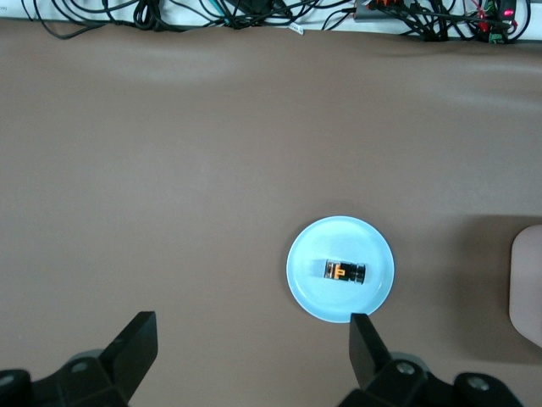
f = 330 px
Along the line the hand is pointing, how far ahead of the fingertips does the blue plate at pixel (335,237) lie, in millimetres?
421 millimetres
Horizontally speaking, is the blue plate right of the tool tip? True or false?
True
